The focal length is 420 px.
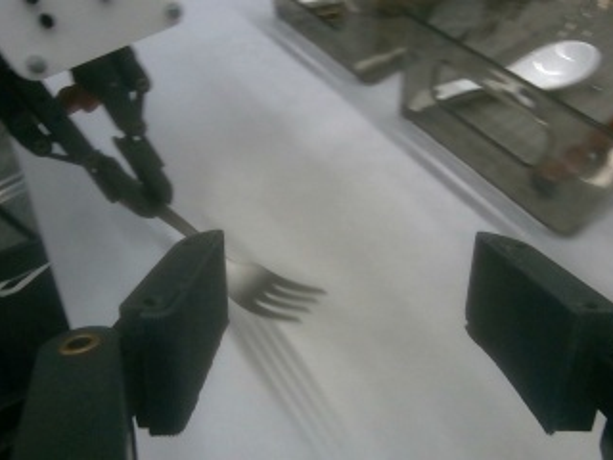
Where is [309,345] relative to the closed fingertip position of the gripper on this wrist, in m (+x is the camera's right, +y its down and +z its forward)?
(-0.008, 0.054, 0.106)

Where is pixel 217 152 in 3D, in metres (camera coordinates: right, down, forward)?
(-0.065, -0.057, 0.307)

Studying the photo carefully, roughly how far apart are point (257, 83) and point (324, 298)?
0.677 feet

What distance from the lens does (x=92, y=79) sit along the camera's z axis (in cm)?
20.0

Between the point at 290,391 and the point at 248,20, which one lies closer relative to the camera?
the point at 290,391

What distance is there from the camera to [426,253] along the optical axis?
24.3 centimetres

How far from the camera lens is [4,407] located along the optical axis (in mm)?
245

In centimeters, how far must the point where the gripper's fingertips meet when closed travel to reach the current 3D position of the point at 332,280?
12.8

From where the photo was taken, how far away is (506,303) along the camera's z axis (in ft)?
0.280

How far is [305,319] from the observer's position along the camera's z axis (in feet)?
0.744

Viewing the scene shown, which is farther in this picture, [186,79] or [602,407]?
[186,79]

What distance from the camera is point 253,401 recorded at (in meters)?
0.205

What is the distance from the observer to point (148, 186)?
24.1cm

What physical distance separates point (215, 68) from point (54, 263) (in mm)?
210

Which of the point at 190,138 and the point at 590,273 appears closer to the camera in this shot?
the point at 590,273

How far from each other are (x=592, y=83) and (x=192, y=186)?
30.7 cm

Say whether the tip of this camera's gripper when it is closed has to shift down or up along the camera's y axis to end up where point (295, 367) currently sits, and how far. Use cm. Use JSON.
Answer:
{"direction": "down", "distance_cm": 6.3}

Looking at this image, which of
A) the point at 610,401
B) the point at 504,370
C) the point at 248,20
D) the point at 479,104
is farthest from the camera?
the point at 248,20

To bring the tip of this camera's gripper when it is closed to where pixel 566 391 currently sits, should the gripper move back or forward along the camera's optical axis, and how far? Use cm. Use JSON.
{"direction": "back", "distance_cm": 4.2}

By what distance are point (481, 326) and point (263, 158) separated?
0.229 m

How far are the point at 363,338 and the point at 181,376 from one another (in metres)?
0.159

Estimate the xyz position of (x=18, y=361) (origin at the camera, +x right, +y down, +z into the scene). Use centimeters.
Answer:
(-19.1, 8.7, 27.5)

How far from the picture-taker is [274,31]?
392 mm

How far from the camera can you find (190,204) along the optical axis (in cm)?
28.1

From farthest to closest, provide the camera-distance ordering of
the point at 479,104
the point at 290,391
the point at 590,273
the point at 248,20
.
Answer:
the point at 248,20 > the point at 479,104 > the point at 590,273 > the point at 290,391

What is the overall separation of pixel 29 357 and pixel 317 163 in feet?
0.771

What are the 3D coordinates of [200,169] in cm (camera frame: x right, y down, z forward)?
(-7.6, -4.3, 29.8)
